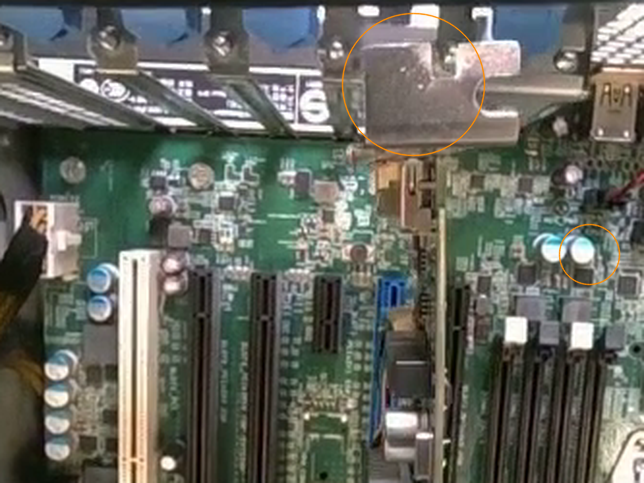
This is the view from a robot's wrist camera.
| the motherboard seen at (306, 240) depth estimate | 9.9 inches |
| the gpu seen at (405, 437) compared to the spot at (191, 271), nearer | The gpu seen at (405, 437) |
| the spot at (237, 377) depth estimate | 9.9 inches |
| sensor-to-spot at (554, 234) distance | 9.7 inches |
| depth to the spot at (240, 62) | 5.5 inches |
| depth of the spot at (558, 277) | 9.8 inches |
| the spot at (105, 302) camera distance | 9.7 inches |
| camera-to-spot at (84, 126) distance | 9.4 inches |
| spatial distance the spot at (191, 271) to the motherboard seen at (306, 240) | 1.5 inches |
